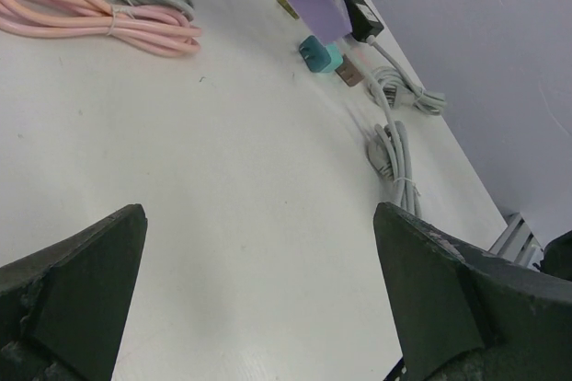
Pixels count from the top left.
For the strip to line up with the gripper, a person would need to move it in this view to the left.
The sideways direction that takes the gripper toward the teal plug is right.
